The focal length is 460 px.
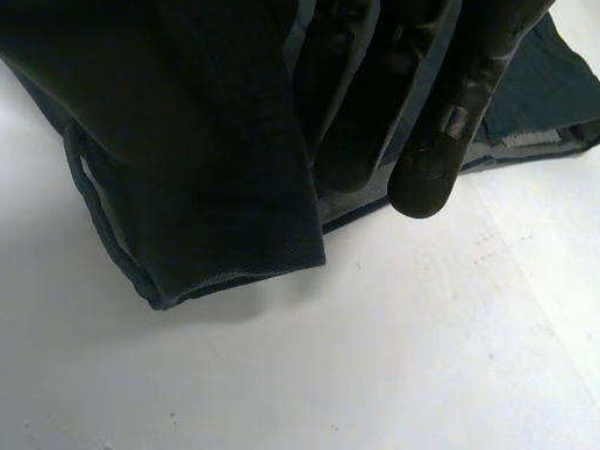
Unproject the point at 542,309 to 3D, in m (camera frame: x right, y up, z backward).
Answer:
(0.120, -0.042, -0.233)

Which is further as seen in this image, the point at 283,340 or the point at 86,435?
the point at 283,340

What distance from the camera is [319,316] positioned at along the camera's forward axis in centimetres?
16.2

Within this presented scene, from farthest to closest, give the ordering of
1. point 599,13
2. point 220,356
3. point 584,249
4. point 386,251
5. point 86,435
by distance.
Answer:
1. point 599,13
2. point 584,249
3. point 386,251
4. point 220,356
5. point 86,435

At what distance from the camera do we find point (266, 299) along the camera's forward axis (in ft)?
0.506

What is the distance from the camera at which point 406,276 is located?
0.192 meters

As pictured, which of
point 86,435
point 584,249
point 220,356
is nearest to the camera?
point 86,435

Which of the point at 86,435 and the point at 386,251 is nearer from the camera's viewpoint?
the point at 86,435

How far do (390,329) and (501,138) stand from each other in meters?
0.153

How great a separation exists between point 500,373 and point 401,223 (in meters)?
0.075

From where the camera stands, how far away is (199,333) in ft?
0.453

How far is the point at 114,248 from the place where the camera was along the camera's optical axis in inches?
5.21

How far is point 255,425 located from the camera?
13.7cm

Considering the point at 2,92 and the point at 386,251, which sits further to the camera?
the point at 386,251

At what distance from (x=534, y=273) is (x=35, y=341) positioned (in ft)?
0.746

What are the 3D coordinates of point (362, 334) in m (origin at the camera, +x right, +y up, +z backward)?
(0.022, -0.039, -0.169)

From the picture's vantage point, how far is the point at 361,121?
121 millimetres

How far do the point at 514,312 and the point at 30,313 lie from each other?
200mm

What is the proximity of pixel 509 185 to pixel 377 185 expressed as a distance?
10.8 centimetres

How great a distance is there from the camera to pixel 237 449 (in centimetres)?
13.2

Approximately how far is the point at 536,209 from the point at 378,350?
15.6cm

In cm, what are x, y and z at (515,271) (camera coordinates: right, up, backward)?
(10.8, -2.3, -23.4)

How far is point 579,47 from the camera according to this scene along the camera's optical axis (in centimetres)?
44.8
